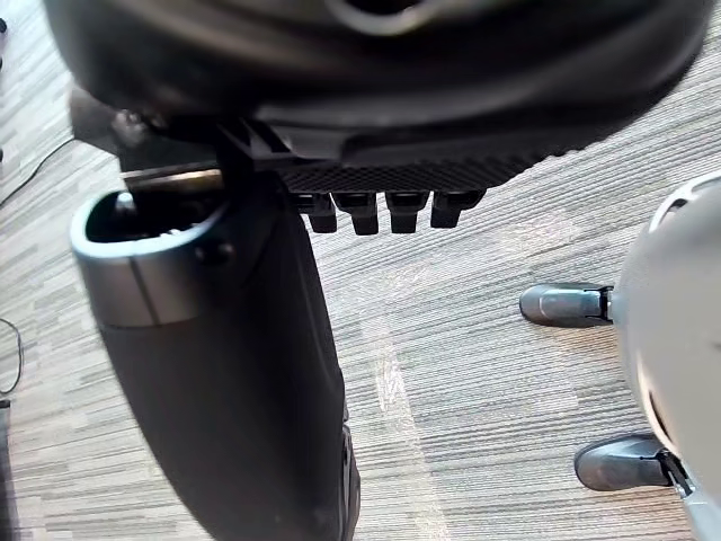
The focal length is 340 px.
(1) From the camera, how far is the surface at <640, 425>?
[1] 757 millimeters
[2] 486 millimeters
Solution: 2
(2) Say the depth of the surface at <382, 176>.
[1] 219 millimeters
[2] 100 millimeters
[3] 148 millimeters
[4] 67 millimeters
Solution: 4
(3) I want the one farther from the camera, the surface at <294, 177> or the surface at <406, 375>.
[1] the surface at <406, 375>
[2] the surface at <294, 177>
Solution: 1
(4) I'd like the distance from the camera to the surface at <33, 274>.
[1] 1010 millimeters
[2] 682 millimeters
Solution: 1
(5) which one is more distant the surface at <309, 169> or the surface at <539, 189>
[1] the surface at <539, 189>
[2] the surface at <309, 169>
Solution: 1
